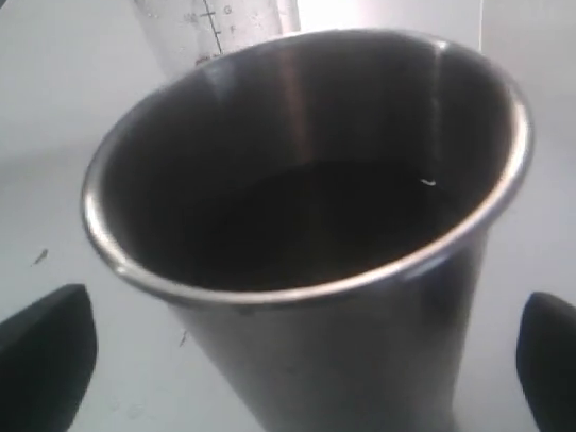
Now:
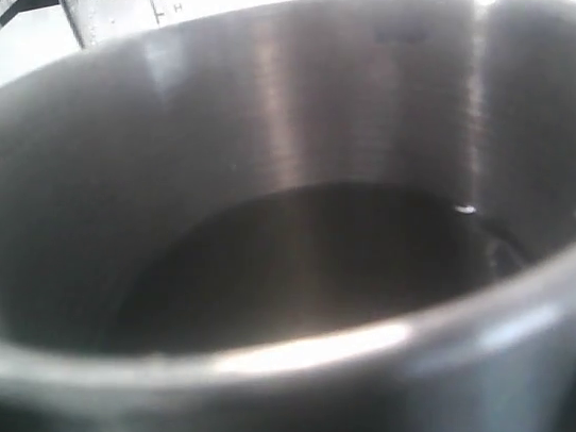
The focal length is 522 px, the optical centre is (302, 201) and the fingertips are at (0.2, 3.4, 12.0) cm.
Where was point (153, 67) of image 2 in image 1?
[213, 86]
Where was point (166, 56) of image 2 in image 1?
[224, 77]
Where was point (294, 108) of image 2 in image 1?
[312, 108]
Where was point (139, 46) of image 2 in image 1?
[207, 73]
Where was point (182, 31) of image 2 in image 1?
[235, 58]
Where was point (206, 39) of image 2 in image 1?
[251, 64]
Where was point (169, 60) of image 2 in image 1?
[227, 79]
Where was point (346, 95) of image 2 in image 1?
[350, 101]
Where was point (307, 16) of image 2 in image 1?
[322, 47]
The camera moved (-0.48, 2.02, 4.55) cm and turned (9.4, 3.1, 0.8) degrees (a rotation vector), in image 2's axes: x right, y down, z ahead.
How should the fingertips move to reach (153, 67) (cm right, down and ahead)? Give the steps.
In image 1: (213, 86)
Lens distortion: small
With the camera's turn undone = (213, 86) rotated by (-9.4, -3.1, -0.8) degrees = (185, 174)
Disparity in y = 174 - 67 = 107 px
Pixels from centre = 174 - 201 = -27 px
Depth = (focal length * move down - pixels from centre * move ahead) / disparity = (522 * 2.02 - (-27) * 4.55) / 107 = (1054.44 - (-122.85)) / 107 = 1177.29 / 107 = 11.0 cm
Right of the camera = (x - centre x) * depth / focal length = (153 - 302) * 11.0 / 522 = -3.1 cm
Down from the camera = (y - centre y) * depth / focal length = (67 - 201) * 11.0 / 522 = -2.8 cm
Offset = (right, down, depth) - fingertips = (-3.1, -2.8, 11.0) - (0.2, 3.4, 12.0) = (-3.3, -6.2, -1.0) cm
Would closing now pinch that exact spot? no
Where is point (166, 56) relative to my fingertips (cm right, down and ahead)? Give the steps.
In image 1: (224, 77)
Lens distortion: small
With the camera's turn undone = (224, 77) rotated by (-9.4, -3.1, -0.8) degrees = (196, 165)
Disparity in y = 165 - 56 = 109 px
Pixels from centre = 165 - 201 = -36 px
Depth = (focal length * move down - pixels from centre * move ahead) / disparity = (522 * 2.02 - (-36) * 4.55) / 109 = (1054.44 - (-163.8)) / 109 = 1218.24 / 109 = 11.2 cm
Right of the camera = (x - centre x) * depth / focal length = (166 - 302) * 11.2 / 522 = -2.9 cm
Down from the camera = (y - centre y) * depth / focal length = (56 - 201) * 11.2 / 522 = -3.1 cm
Offset = (right, down, depth) - fingertips = (-2.9, -3.1, 11.2) - (0.2, 3.4, 12.0) = (-3.1, -6.5, -0.8) cm
Would closing now pinch that exact spot? no
